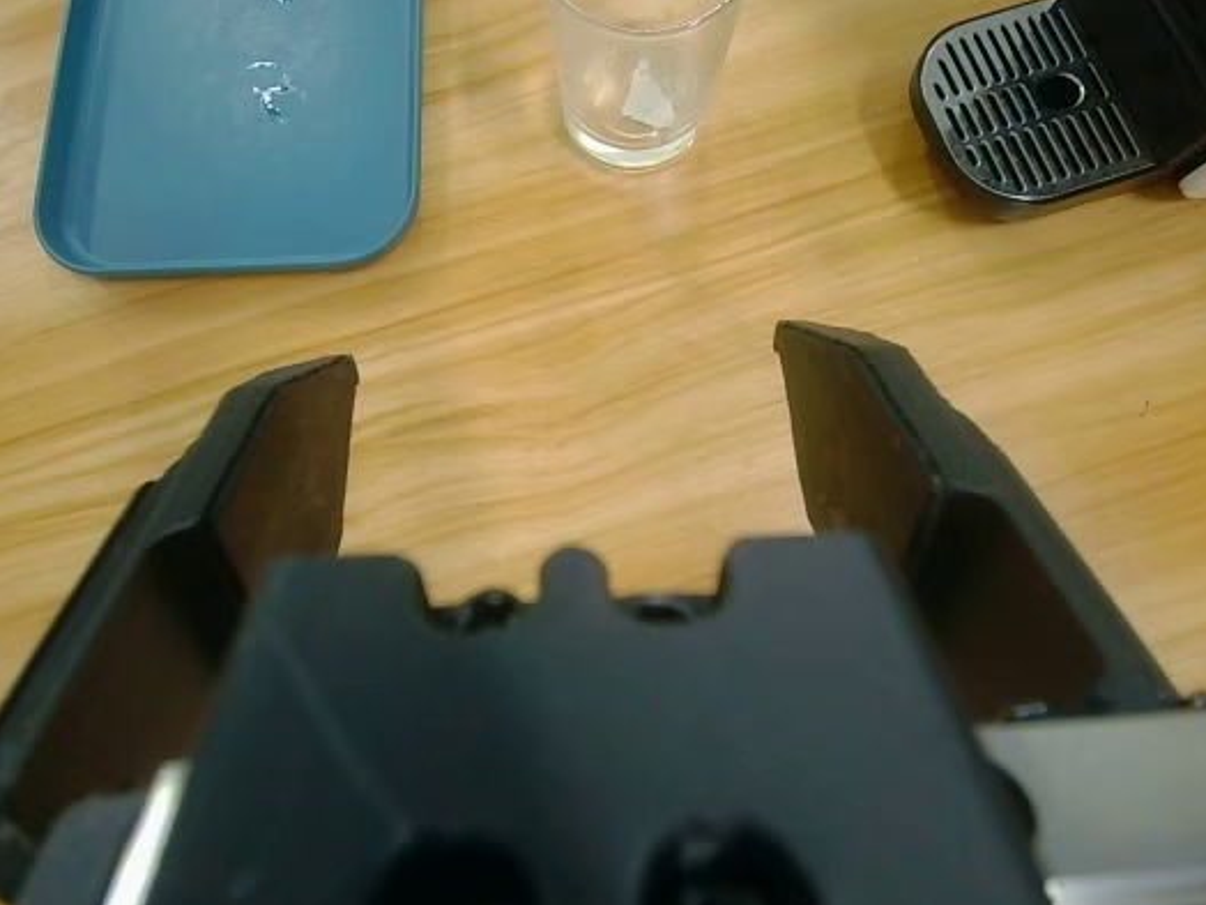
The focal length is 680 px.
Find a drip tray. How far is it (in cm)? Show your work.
Position in the image: (1023, 102)
Endpoints: (969, 22), (1070, 201)
Apparent size = √((1070 − 969)² + (201 − 22)²) = 206 px
Actual size ≈ 8.4 cm
Distance = focal length × actual size / apparent size = 680 × 8.4 / 206 = 27.7 cm
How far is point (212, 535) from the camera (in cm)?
7.7
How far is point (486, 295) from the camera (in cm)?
29.1
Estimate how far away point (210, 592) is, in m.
0.079
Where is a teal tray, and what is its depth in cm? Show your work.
Position in the image: (242, 42)
Endpoints: (60, 42), (421, 47)
Apparent size = √((421 − 60)² + (47 − 42)²) = 361 px
Actual size ≈ 17.1 cm
Distance = focal length × actual size / apparent size = 680 × 17.1 / 361 = 32.2 cm
